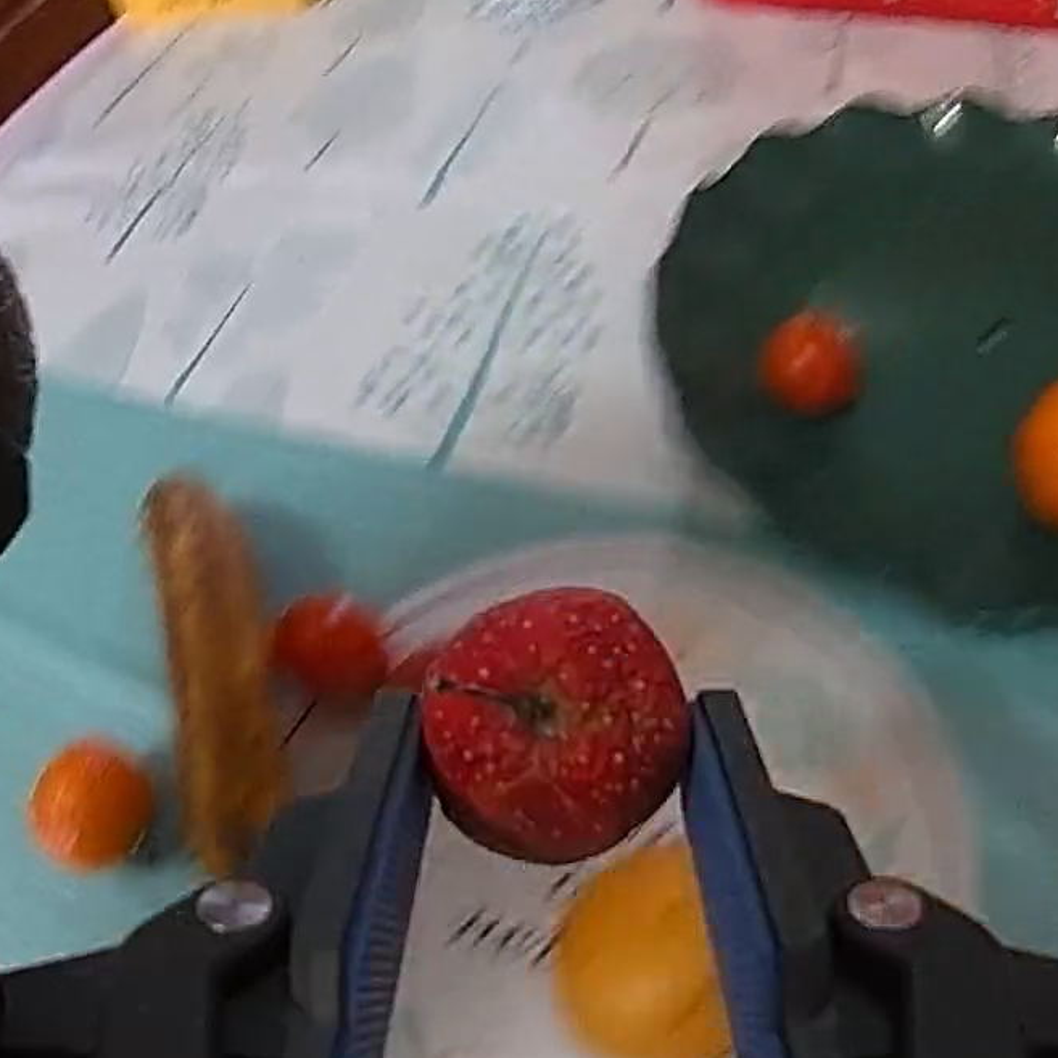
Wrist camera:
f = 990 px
If the red strawberry-like fruit at pixel [554, 723] stays put, does the yellow-orange fruit at pixel [646, 963] need a nudge closer to the camera or farther from the camera to meet it? Answer: closer
With the gripper camera view in mind, would the small red-orange fruit at pixel [807, 358] be wider than 6 cm? True or false? Answer: false
To be placed on the small tomato at pixel [327, 641], does the orange at pixel [89, 802] have to go down or up in the frame? Answer: up
For a robot that picked up the small red-orange fruit at pixel [807, 358], which way would it carry it to reach the small tomato at pixel [327, 641], left or right in the frame? Answer: left
Which is it in the photo: is the yellow-orange fruit at pixel [646, 963] to the left or to the right of the small tomato at pixel [327, 641]? Answer: right
In the wrist camera image, which vertical direction is the small red-orange fruit at pixel [807, 358] from the white plate at pixel [873, 690]? Reply with down or up. Answer: up
